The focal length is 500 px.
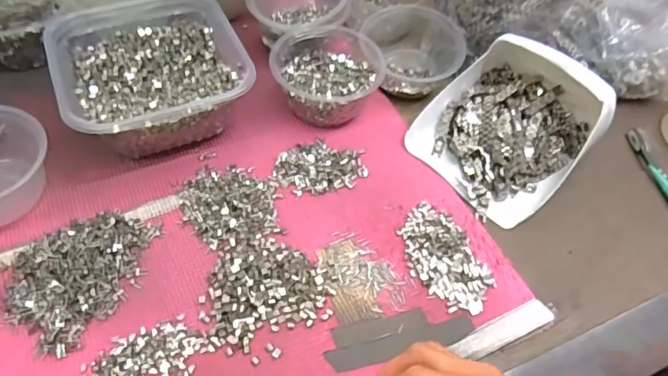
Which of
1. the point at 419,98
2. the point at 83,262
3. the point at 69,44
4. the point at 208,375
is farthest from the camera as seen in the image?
the point at 419,98

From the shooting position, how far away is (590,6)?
60.1 cm

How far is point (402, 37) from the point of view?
0.650m

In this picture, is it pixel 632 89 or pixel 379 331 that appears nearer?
pixel 379 331

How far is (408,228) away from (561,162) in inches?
7.79

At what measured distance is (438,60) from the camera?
1.967 feet

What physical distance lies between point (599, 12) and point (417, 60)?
21.7 cm

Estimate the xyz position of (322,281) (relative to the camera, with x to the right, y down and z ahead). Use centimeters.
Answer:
(-1.0, 7.9, 42.4)

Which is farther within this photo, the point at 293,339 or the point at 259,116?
the point at 259,116

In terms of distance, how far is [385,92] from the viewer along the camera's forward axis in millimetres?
577

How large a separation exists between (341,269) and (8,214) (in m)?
0.298

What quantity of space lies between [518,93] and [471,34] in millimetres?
89

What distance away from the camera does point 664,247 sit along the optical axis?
0.486m

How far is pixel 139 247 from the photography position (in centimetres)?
42.9

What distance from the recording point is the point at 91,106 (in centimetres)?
45.7

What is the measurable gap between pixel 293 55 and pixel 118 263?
283mm

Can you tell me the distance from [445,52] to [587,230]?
0.251 metres

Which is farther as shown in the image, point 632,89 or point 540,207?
point 632,89

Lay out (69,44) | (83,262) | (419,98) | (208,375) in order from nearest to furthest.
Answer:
(208,375) < (83,262) < (69,44) < (419,98)

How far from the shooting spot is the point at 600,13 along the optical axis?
587 millimetres

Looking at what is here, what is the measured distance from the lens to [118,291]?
1.324ft

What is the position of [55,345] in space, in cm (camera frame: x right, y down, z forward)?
(-21.0, 11.9, 37.4)

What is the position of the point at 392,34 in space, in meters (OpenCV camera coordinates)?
(0.075, -0.199, 0.641)
